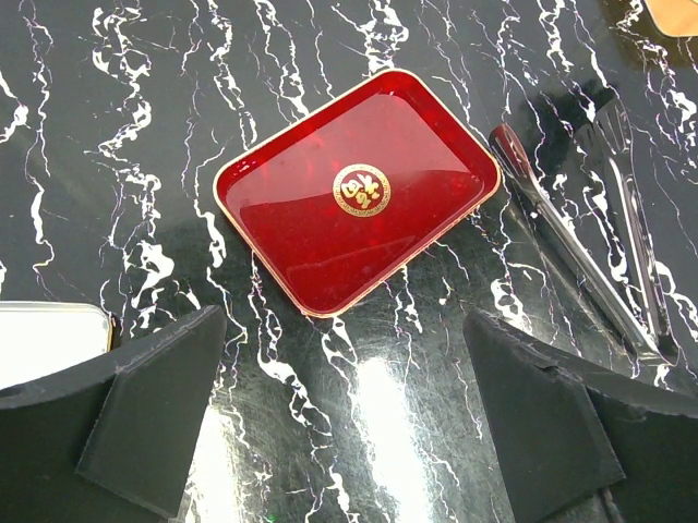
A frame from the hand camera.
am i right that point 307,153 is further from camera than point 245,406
yes
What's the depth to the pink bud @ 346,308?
no pink bud in this image
